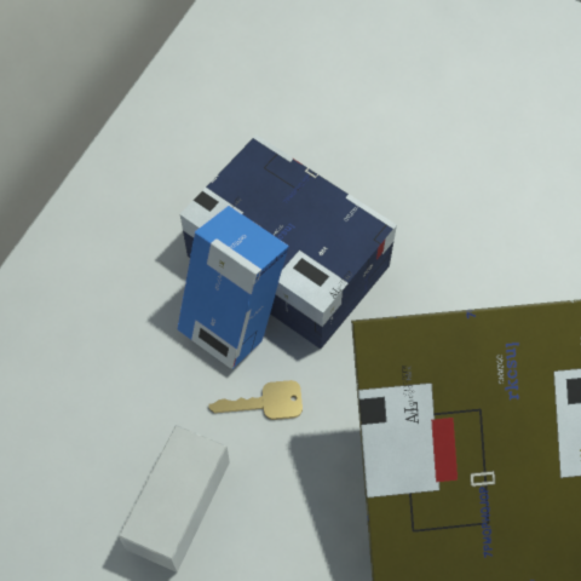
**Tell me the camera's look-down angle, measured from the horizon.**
approx. 63°

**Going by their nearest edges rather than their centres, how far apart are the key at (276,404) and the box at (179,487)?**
approx. 2.5 centimetres

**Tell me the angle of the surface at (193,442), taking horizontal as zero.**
approx. 0°

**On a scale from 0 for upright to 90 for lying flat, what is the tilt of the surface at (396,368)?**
approx. 58°

